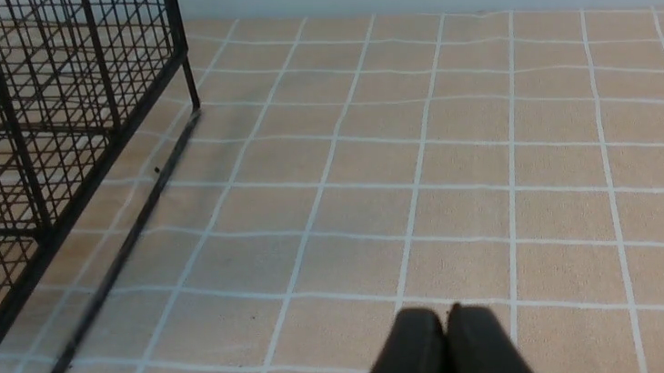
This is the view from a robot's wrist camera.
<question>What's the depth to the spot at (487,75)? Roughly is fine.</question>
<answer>20 inches.</answer>
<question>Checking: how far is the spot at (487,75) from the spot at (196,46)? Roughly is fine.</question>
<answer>8 inches.</answer>
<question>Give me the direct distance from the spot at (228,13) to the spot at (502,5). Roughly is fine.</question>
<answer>8 inches.</answer>
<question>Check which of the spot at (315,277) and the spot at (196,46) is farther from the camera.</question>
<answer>The spot at (196,46).</answer>
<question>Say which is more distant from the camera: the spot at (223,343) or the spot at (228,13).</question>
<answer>The spot at (228,13).</answer>
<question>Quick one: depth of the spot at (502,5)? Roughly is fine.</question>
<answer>24 inches.</answer>
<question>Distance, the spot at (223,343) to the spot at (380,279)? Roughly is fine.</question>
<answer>3 inches.</answer>
